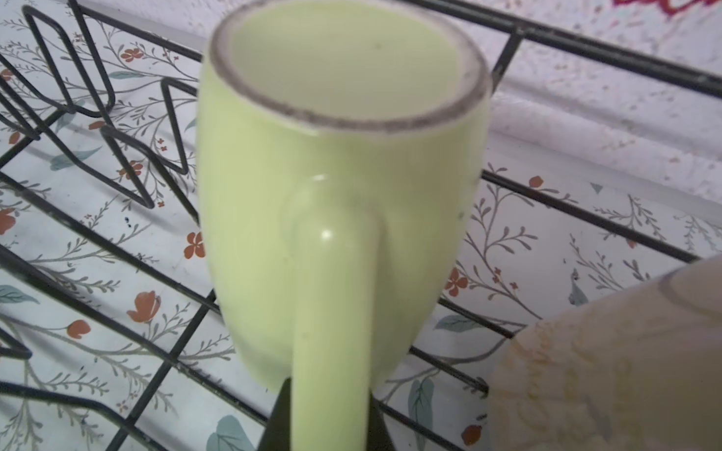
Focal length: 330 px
Work out how far the point at (681, 245) is from the camera's viewpoint. In centimeters, please. Digits only.
22.6

What is the true 3D distance from the point at (642, 9) to the point at (681, 245)? In centimeters, please. Digits only.
13.4

How far from the camera would you say the point at (4, 211) is? In centimeters, please. Digits only.
17.4

Looking at this photo, would you say the point at (672, 220) is nearer to the camera than the point at (642, 9)? Return a boolean.
false

From this vantage point, how far off is the point at (634, 182)? In centimeters, please. Digits only.
25.6

How far off is the point at (207, 92) from whoever took this picture? In centimeters, please. Digits only.
6.3

How far do you reckon the point at (207, 92) is from the point at (634, 182)? In centimeters, please. Digits only.
29.5

